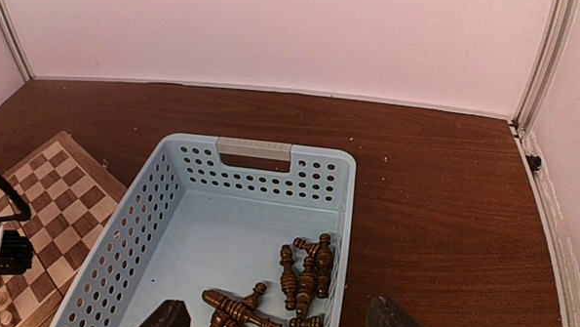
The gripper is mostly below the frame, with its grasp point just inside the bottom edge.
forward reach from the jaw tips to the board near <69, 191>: 10.2 in
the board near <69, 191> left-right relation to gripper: left
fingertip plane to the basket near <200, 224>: 9.1 in
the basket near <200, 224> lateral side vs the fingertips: left
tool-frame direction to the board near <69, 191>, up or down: down
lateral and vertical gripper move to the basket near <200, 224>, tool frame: 3.4 in to the left, 5.7 in down
